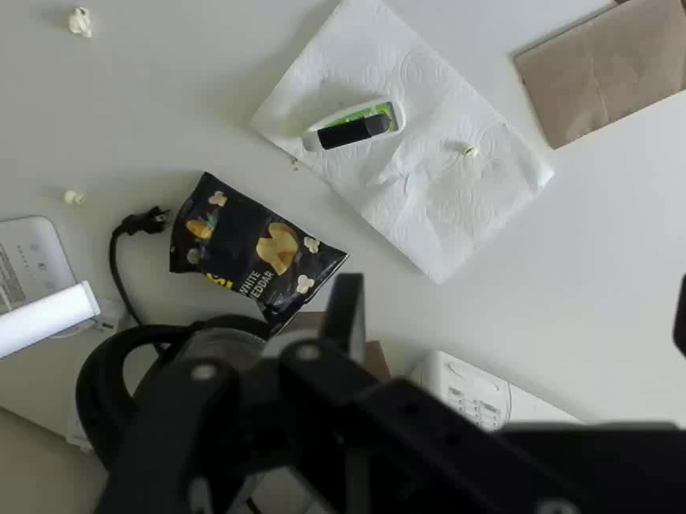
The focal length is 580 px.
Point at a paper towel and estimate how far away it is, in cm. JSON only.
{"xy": [443, 197], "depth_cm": 63.2}
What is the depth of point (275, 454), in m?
0.12
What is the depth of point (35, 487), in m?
0.70
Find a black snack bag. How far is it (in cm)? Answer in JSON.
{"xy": [254, 249], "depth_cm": 61.3}
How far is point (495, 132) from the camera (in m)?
0.61
